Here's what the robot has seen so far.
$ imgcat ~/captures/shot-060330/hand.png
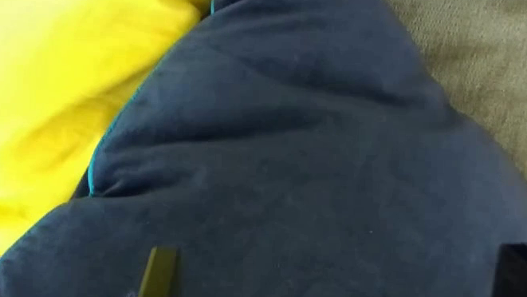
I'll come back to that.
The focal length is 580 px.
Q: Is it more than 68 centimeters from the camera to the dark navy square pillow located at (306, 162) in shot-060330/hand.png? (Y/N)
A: N.
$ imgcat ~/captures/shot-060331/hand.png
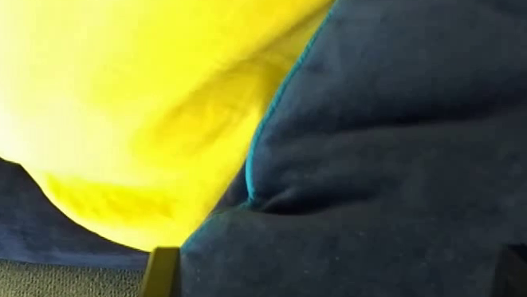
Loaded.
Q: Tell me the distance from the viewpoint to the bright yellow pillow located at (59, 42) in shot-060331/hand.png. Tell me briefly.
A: Around 27.6 centimeters.
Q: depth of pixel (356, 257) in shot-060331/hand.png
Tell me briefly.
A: Roughly 19.9 centimeters from the viewpoint.
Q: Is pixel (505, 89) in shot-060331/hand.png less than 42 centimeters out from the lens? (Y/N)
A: Y.
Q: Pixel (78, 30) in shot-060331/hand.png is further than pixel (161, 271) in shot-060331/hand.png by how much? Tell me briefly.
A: 13.5 centimeters behind.
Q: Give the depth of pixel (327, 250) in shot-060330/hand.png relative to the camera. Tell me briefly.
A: About 31.7 centimeters.
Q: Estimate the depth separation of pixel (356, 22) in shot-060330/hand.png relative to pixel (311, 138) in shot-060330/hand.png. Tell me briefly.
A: Close to 5.1 centimeters.
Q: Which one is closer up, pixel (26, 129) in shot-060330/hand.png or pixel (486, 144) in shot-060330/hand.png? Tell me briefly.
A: Pixel (26, 129) in shot-060330/hand.png sits closer.
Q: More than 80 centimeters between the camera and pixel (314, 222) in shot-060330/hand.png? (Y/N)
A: N.
